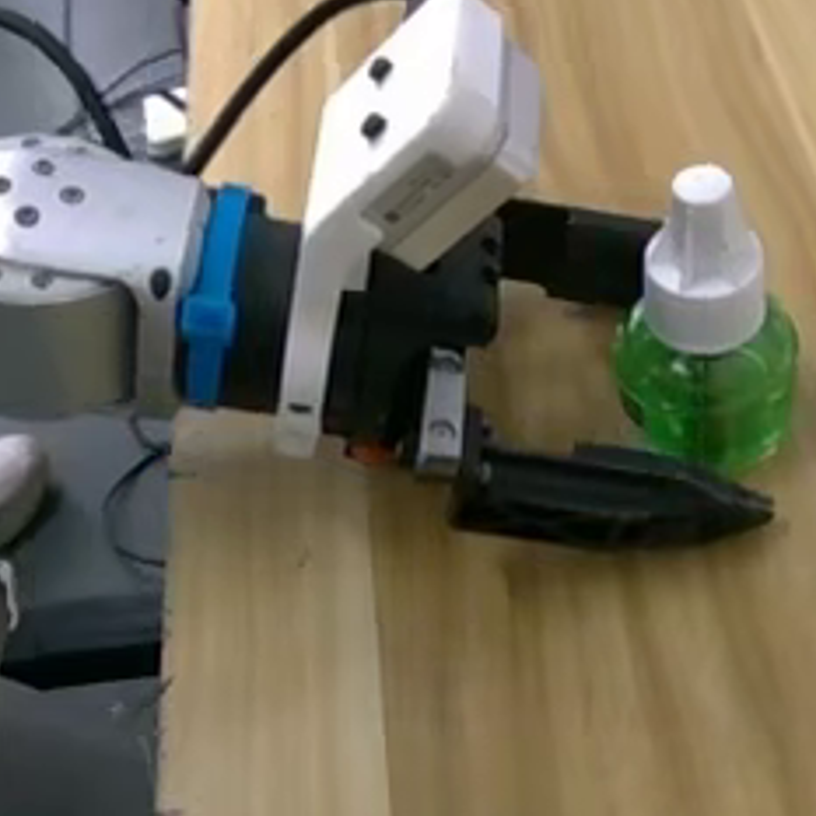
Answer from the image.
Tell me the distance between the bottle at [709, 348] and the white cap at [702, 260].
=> 0.025 m
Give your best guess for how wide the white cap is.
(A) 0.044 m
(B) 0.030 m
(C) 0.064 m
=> B
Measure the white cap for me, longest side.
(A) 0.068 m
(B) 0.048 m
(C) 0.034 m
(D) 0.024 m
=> B
